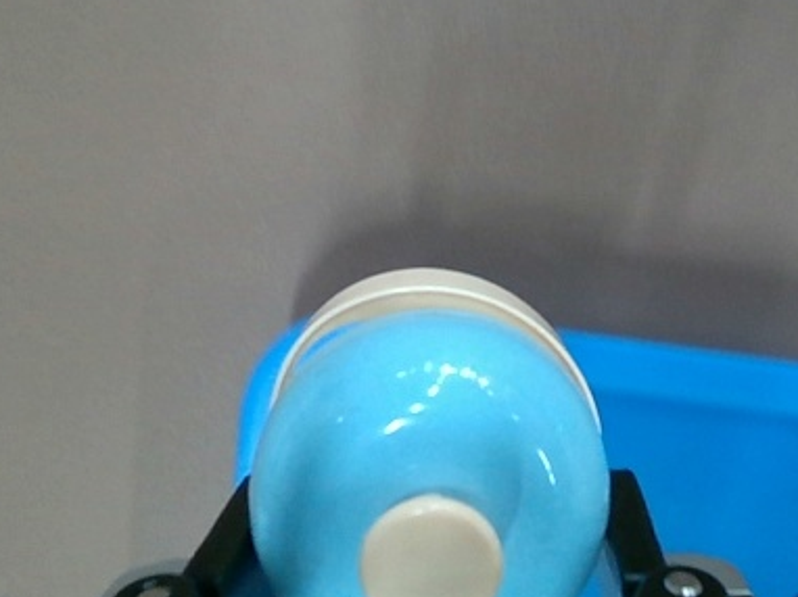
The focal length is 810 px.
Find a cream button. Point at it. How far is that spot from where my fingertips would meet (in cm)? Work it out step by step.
Where the fingertips would meet: pixel (438, 506), depth: about 16.4 cm
Cream button: pixel (425, 504), depth: about 11.4 cm
Forward = object depth - fingertip depth = 11.4 - 16.4 = -5.0 cm
Right of the fingertips: about 0.1 cm
Down from the fingertips: about -1.9 cm
Total distance = sqrt(forward^2 + right^2 + down^2) = sqrt((-5.0)^2 + 0.1^2 + (-1.9)^2) = 5.3 cm
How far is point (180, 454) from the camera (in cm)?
25.2
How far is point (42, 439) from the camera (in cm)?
25.2
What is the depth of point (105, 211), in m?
0.236
